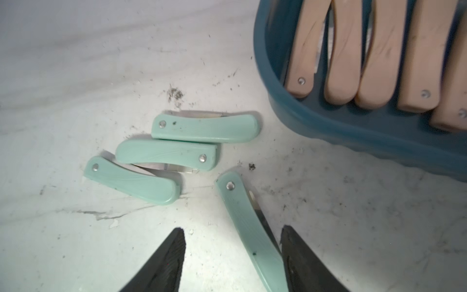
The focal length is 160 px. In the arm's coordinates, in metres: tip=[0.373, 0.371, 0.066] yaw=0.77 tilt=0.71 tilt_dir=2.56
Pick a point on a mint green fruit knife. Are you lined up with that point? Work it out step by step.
Mint green fruit knife: pixel (179, 156)
Spot straight below the gripper: (238, 224)
Offset right in the picture ≈ -0.052 m
Offset up in the picture ≈ 0.049 m
Picture right, in the arm's axes = (cos(yaw), sin(yaw)) = (cos(0.77), sin(0.77)) = (0.718, 0.696)
Picture up, in the arm's axes = (-sin(yaw), cos(yaw)) = (-0.696, 0.718)
Move = offset right · picture right + offset up · picture up = -0.052 · (0.718, 0.696) + 0.049 · (-0.696, 0.718) = (-0.071, -0.001) m
New position = tip + move = (0.373, 0.371) + (-0.071, -0.001) = (0.302, 0.370) m
Distance to move = √((-0.071)² + (-0.001)²) = 0.071 m
Lined up (within 0.02 m)? 0.071 ≥ 0.02, so no
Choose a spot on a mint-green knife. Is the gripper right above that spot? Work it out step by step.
Mint-green knife: pixel (193, 128)
Spot straight below the gripper: (238, 224)
Offset right in the picture ≈ -0.039 m
Offset up in the picture ≈ 0.071 m
Picture right, in the arm's axes = (cos(yaw), sin(yaw)) = (cos(0.77), sin(0.77)) = (0.718, 0.696)
Picture up, in the arm's axes = (-sin(yaw), cos(yaw)) = (-0.696, 0.718)
Move = offset right · picture right + offset up · picture up = -0.039 · (0.718, 0.696) + 0.071 · (-0.696, 0.718) = (-0.077, 0.024) m
New position = tip + move = (0.373, 0.371) + (-0.077, 0.024) = (0.296, 0.395) m
Distance to move = √((-0.077)² + 0.024²) = 0.081 m
Lined up (within 0.02 m)? 0.081 ≥ 0.02, so no
